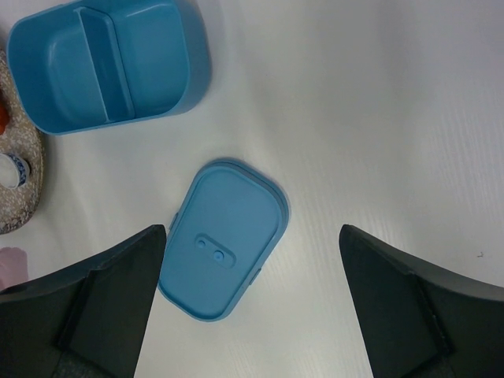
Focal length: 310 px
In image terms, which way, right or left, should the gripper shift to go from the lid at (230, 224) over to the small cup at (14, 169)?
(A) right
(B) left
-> (B)
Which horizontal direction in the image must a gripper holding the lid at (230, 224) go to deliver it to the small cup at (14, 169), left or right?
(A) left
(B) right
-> (A)
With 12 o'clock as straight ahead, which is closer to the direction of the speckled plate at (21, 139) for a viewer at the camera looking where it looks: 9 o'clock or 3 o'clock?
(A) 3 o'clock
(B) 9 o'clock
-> (B)
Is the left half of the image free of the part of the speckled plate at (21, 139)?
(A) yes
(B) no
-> (B)
